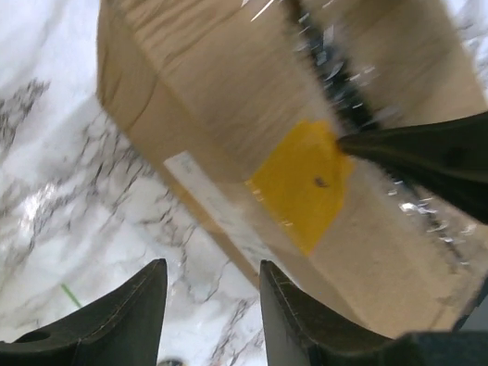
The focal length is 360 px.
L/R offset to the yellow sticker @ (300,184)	right: 4 centimeters
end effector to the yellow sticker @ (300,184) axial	5 centimeters
